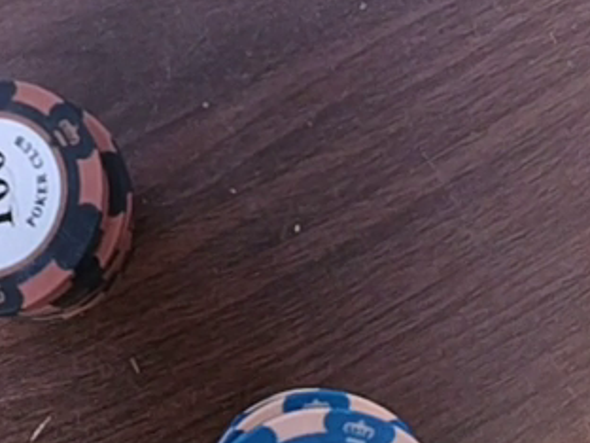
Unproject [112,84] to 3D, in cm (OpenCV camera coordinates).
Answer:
(-4.3, -3.2, 14.5)

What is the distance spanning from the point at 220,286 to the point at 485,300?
0.06 meters

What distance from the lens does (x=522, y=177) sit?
149 mm

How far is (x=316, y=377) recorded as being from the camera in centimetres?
13.5

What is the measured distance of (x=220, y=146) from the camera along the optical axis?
0.471 ft

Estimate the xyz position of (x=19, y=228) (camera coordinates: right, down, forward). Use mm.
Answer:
(-44, 2, 96)

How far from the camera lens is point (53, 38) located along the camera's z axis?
14.6 centimetres

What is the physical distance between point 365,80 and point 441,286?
5.2 centimetres

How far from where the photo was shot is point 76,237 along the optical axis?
3.79 inches

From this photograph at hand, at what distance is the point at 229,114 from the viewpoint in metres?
0.15

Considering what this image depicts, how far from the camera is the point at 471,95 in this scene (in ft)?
0.50

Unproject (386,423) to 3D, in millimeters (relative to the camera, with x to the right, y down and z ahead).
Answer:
(15, 34, 103)

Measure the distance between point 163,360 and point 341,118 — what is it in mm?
68

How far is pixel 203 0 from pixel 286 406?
0.10 metres

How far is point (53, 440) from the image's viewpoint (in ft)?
0.41

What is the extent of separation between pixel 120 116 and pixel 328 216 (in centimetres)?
5.3

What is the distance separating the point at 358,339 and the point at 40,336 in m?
0.07

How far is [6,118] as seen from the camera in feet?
0.32
